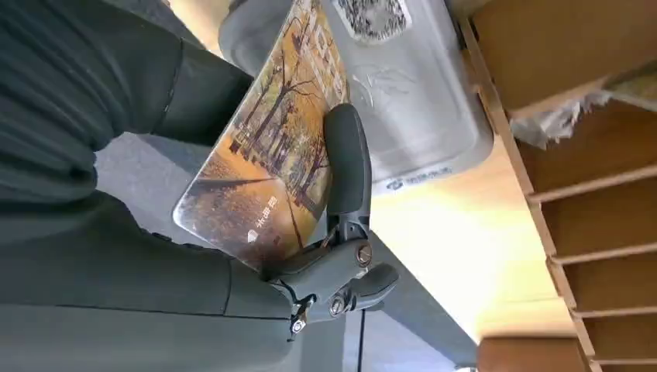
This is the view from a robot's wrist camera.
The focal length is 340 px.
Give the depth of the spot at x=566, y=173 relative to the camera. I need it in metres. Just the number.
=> 0.104
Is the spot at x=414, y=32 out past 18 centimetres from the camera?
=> nope
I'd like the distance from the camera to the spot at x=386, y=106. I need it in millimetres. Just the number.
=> 152
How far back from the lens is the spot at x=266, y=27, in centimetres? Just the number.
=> 13.4
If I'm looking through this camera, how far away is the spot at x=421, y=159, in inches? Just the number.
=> 6.9
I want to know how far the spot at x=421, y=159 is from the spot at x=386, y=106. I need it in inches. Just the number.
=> 1.5
